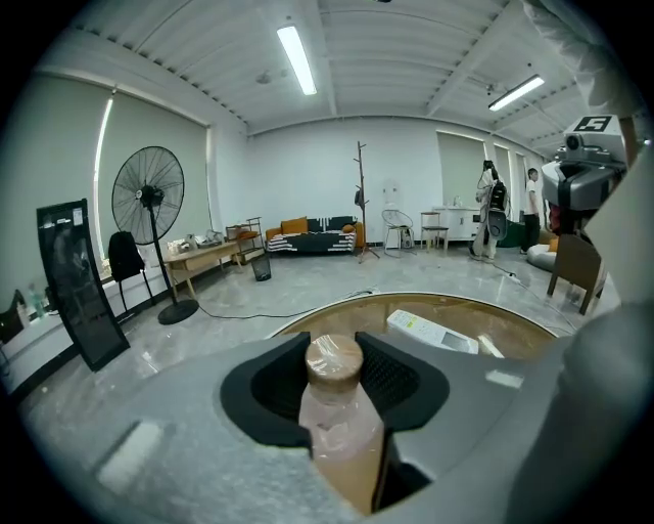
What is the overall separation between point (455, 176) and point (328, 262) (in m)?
3.34

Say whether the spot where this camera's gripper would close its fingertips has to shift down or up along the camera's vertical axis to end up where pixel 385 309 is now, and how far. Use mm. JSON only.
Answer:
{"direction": "down", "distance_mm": 77}

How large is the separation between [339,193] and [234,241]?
2152 millimetres

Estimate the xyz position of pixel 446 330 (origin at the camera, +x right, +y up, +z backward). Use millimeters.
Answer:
(197, -119, -210)

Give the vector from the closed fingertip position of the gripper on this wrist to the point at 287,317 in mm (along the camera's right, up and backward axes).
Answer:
(-304, -362, -929)

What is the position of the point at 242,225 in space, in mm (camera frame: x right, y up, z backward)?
(-1481, 580, -2409)

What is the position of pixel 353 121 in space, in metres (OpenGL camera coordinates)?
(0.480, 2.782, -2.469)

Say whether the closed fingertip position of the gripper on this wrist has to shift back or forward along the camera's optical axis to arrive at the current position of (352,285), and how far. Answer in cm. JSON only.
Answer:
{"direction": "forward", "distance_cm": 139.1}

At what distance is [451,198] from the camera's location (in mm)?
2701

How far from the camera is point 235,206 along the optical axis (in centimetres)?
257.6

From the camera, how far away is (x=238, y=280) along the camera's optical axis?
5.909ft

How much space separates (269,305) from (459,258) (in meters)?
2.62

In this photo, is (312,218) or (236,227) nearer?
(236,227)

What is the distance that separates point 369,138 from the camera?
2543mm

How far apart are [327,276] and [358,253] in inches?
43.79

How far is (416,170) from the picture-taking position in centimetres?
260.9

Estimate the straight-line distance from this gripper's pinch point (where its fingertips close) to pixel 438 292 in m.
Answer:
1.44

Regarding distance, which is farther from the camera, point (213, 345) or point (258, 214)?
point (258, 214)

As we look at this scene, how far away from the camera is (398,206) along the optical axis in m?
2.84

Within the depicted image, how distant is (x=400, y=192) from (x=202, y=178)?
3.60 metres

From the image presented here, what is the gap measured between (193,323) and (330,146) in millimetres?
3425

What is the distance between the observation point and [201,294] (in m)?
1.43

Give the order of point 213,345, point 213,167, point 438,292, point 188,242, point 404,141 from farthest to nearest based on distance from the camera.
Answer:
point 404,141, point 213,167, point 188,242, point 438,292, point 213,345

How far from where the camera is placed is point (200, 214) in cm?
202.1

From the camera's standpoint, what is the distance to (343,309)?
1.238ft

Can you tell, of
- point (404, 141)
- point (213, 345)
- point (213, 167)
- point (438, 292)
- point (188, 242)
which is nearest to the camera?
point (213, 345)

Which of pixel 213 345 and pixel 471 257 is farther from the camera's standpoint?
pixel 471 257
